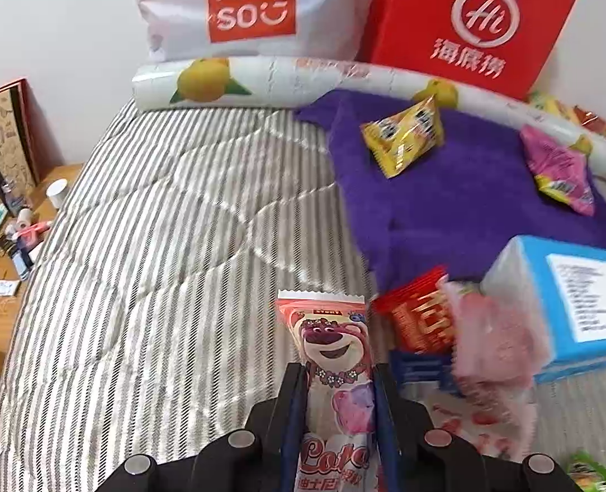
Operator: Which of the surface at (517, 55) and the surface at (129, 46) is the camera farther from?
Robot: the surface at (129, 46)
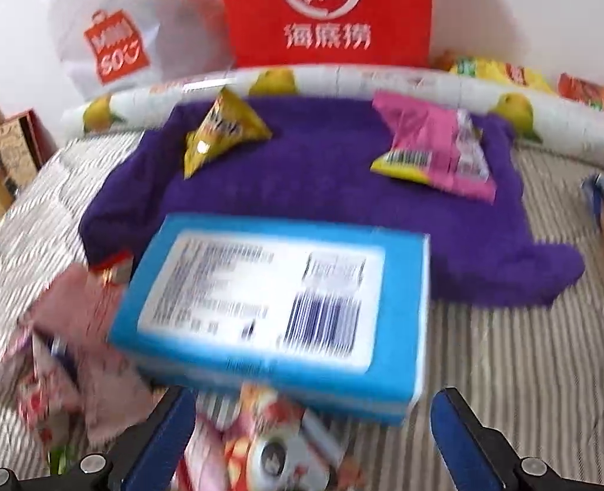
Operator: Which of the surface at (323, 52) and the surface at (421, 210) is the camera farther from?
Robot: the surface at (323, 52)
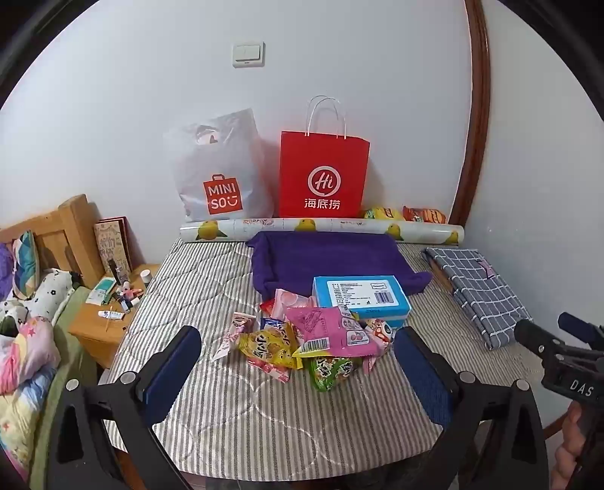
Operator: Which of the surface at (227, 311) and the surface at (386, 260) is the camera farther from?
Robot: the surface at (386, 260)
